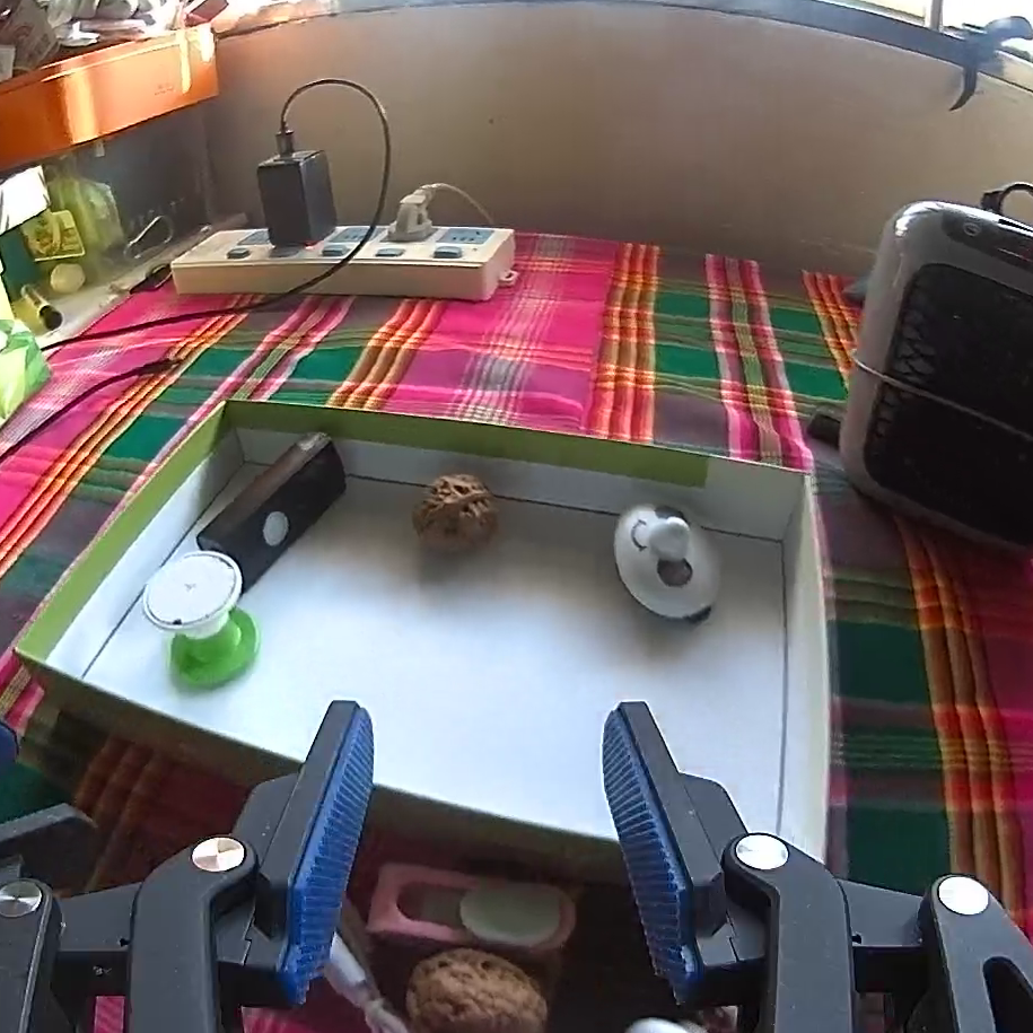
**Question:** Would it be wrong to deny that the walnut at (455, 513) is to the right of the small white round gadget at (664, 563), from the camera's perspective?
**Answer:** no

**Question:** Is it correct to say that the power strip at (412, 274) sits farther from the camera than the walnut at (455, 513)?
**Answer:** yes

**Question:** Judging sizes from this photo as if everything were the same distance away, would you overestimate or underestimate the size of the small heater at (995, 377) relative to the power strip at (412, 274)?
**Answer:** overestimate

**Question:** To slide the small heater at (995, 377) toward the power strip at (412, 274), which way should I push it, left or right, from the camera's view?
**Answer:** left

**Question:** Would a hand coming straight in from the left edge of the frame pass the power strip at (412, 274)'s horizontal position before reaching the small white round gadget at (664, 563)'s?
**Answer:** yes

